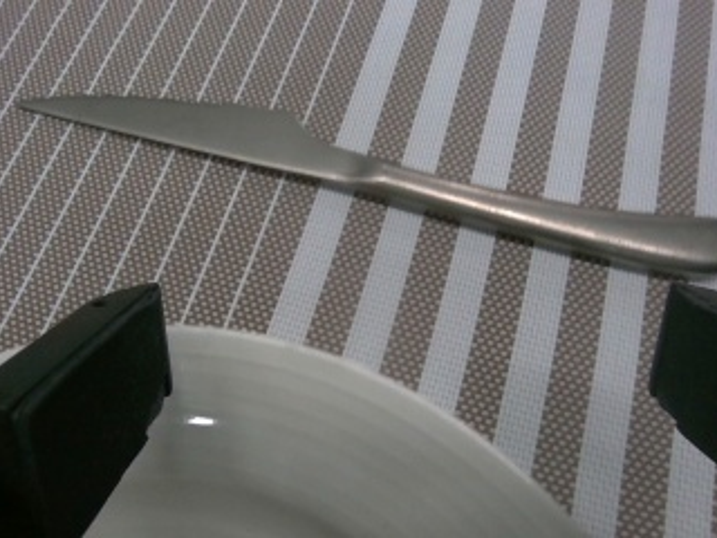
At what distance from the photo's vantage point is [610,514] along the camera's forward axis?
12.0cm

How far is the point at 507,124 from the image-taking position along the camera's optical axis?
6.17 inches

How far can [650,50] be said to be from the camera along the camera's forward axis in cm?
16.5

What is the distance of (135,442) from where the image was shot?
0.076 m

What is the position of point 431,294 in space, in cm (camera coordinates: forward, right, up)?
(14.0, 2.1, -0.7)

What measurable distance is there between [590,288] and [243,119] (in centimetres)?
11.9

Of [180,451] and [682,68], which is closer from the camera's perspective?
[180,451]

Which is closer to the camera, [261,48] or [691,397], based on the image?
[691,397]

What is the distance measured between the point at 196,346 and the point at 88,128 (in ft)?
0.339

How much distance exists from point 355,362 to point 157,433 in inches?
2.09

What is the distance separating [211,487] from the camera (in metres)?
0.104

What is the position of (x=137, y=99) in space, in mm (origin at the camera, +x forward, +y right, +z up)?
(164, -75, 57)

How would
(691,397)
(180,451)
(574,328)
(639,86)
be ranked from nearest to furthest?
(691,397) < (180,451) < (574,328) < (639,86)

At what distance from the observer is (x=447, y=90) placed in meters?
0.162

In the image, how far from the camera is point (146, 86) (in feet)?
0.547

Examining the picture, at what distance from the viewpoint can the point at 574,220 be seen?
141 mm
